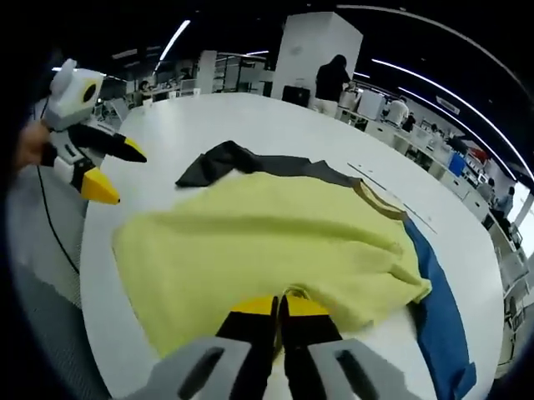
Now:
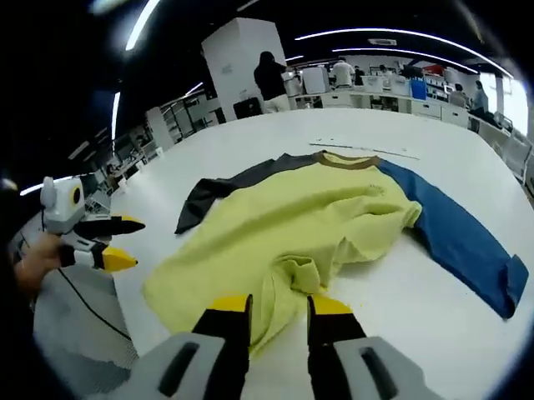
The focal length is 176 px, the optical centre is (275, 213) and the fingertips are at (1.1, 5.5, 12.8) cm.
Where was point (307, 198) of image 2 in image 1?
[331, 223]
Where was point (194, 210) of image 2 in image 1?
[207, 169]
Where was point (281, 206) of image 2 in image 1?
[303, 217]
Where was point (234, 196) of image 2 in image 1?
[256, 177]
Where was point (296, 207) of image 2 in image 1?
[317, 227]
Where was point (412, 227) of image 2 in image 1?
[416, 304]
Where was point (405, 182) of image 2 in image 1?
[421, 252]
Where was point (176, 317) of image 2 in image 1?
[141, 285]
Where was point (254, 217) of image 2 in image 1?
[271, 214]
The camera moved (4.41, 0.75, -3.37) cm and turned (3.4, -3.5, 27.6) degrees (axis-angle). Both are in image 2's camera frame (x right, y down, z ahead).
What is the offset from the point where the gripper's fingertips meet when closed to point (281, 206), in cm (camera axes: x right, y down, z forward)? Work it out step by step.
Same point in image 1: (303, 217)
Lens distortion: small
Corrected for the turn = (303, 217) rotated by (-3.4, 3.5, -27.6) degrees = (315, 211)
Parallax in x = 315 - 281 = 34 px
Pixels from centre = 315 - 275 = 40 px
Depth = (focal length × move right - pixels from centre × move ahead) / parallax = (176 × 4.41 - 40 × (-3.37)) / 34 = (776.16 - (-134.8)) / 34 = 910.96 / 34 = 26.8 cm
Right of the camera = (x - centre x) × depth / focal length = (281 - 275) × 26.8 / 176 = 0.9 cm
Down from the camera = (y - centre y) × depth / focal length = (206 - 213) × 26.8 / 176 = -1.1 cm
Offset = (right, down, depth) - fingertips = (0.9, -1.1, 26.8) - (1.1, 5.5, 12.8) = (-0.2, -6.6, 14.0) cm
Between the fingers? no
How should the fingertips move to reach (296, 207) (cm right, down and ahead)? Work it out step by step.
Same point in image 1: (317, 227)
Lens distortion: small
Corrected for the turn = (317, 227) rotated by (-3.4, 3.5, -27.6) degrees = (333, 213)
Parallax in x = 333 - 296 = 37 px
Pixels from centre = 333 - 275 = 58 px
Depth = (focal length × move right - pixels from centre × move ahead) / parallax = (176 × 4.41 - 58 × (-3.37)) / 37 = (776.16 - (-195.46)) / 37 = 971.62 / 37 = 26.3 cm
Right of the camera = (x - centre x) × depth / focal length = (296 - 275) × 26.3 / 176 = 3.1 cm
Down from the camera = (y - centre y) × depth / focal length = (207 - 213) × 26.3 / 176 = -0.9 cm
Offset = (right, down, depth) - fingertips = (3.1, -0.9, 26.3) - (1.1, 5.5, 12.8) = (2.0, -6.4, 13.5) cm
Between the fingers? no
